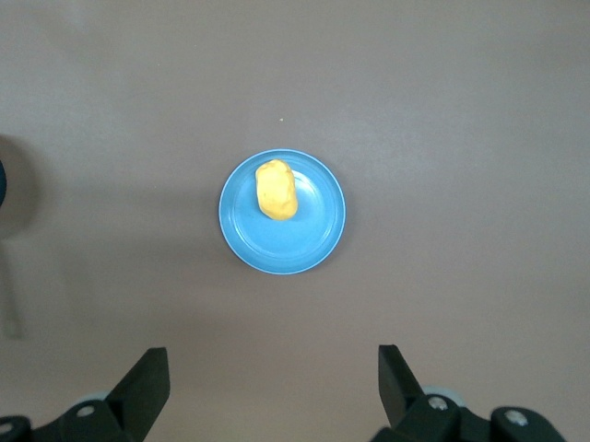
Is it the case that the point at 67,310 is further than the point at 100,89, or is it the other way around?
the point at 67,310

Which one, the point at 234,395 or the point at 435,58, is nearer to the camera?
the point at 435,58

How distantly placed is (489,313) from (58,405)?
2.538 feet

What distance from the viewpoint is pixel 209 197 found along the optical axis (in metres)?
0.58

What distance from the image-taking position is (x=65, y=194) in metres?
0.58

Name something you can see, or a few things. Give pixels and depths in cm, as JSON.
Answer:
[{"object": "plate", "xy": [312, 229], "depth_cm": 56.9}]

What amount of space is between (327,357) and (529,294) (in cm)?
35.0

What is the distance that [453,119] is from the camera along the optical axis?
1.796ft

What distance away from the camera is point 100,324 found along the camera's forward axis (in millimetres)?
614

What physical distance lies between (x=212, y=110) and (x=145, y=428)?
1.656ft

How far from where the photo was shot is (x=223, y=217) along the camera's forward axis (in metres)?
0.56

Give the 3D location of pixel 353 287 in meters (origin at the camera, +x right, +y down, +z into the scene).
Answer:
(0.093, 0.108, 0.589)

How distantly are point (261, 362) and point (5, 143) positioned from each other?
55.7 cm

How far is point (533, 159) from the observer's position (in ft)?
1.81

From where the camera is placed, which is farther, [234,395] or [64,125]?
[234,395]

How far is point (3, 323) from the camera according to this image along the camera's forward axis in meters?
0.62

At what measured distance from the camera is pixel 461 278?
58.1 centimetres

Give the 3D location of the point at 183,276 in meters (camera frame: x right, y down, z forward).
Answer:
(-0.190, 0.091, 0.596)
